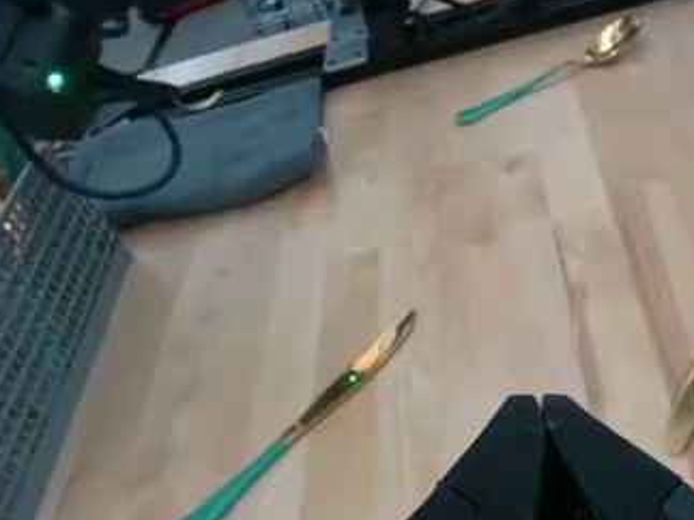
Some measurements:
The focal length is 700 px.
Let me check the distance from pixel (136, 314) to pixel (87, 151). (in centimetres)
About 26.7 centimetres apart.

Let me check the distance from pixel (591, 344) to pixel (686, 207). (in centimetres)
About 14.2 centimetres apart.

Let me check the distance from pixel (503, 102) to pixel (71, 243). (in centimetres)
About 40.3 centimetres apart.

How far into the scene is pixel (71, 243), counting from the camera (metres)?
Estimated at 0.627 metres.

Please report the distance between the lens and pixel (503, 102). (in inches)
About 26.2 inches from the camera.

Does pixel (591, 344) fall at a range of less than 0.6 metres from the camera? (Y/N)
Y

